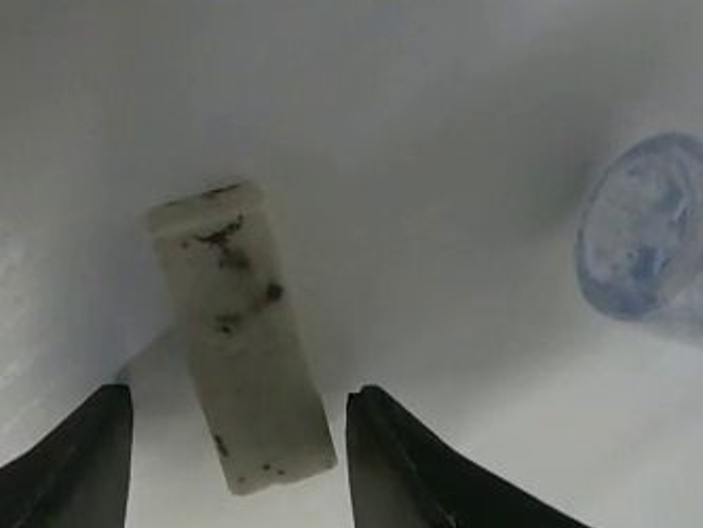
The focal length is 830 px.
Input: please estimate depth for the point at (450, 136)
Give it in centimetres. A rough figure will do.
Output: Around 14 cm.
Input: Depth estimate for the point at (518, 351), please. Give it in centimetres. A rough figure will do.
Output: Around 16 cm.
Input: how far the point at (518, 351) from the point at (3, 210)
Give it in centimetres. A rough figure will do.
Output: Around 10 cm.
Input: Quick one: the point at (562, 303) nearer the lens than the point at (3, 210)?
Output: No.
